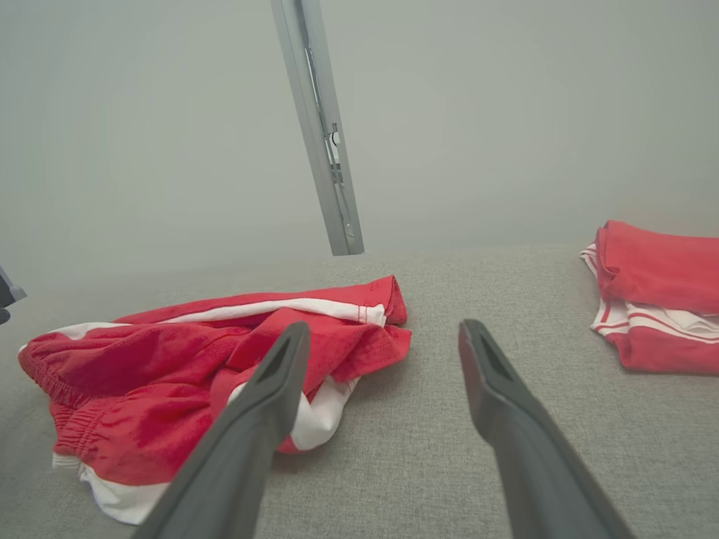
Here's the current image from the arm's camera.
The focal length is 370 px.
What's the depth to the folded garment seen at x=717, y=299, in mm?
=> About 233 millimeters.
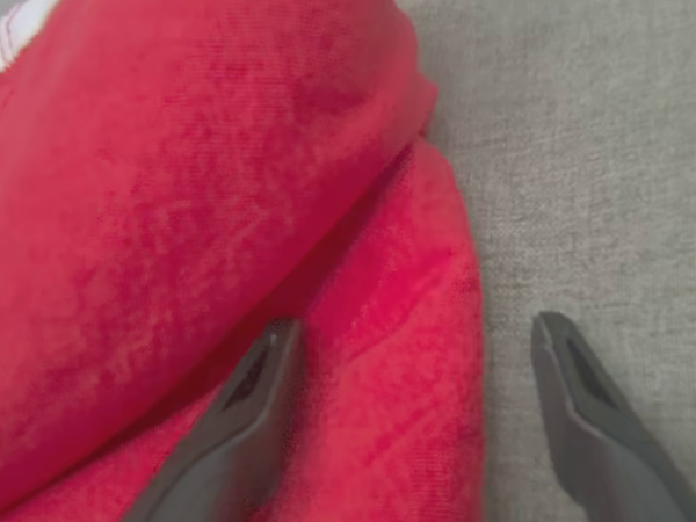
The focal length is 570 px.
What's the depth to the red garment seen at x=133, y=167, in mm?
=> About 82 millimeters.
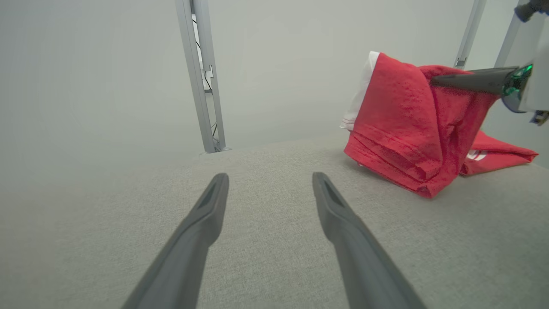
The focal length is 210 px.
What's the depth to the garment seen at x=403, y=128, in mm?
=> About 273 millimeters.
